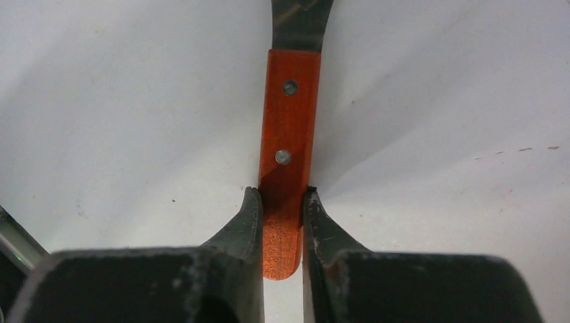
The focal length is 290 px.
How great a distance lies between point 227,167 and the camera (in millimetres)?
150

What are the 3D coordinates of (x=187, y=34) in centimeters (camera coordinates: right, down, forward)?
(-4.6, -5.8, 13.1)

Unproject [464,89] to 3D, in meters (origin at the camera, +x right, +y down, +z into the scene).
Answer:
(0.075, -0.031, 0.122)

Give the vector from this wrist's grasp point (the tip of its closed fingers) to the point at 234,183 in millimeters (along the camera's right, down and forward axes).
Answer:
(-27, -6, 2)

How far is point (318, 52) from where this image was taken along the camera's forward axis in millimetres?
119

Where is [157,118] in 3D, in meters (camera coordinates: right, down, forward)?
(-0.066, -0.022, 0.146)

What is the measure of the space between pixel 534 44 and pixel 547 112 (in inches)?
1.15

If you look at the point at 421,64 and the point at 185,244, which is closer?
the point at 421,64

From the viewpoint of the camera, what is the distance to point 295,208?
4.48 inches

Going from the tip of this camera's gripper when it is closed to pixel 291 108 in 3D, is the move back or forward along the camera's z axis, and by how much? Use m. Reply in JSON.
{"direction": "back", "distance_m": 0.029}

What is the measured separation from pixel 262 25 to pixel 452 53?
0.081m

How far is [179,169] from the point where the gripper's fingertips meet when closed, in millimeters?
59

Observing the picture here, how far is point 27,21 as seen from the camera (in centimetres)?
14.0

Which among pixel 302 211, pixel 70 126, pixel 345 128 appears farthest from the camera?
pixel 70 126

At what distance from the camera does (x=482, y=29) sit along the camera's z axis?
4.49 inches

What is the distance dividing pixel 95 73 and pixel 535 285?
247 millimetres

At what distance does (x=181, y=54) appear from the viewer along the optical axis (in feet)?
0.441

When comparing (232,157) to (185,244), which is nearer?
(232,157)

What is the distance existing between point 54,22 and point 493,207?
0.229 m

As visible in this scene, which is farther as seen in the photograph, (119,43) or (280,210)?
(119,43)

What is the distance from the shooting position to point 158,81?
14.0 cm

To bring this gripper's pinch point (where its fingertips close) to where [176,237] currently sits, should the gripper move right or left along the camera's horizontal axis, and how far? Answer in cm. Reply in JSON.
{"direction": "left", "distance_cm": 6.5}

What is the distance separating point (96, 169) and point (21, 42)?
0.072 metres

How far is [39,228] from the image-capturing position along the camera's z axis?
183mm

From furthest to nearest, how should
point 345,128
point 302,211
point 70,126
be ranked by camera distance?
point 70,126 → point 345,128 → point 302,211

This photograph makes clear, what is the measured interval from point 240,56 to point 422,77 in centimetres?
8.0

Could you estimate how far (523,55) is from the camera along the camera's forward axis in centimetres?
11.5
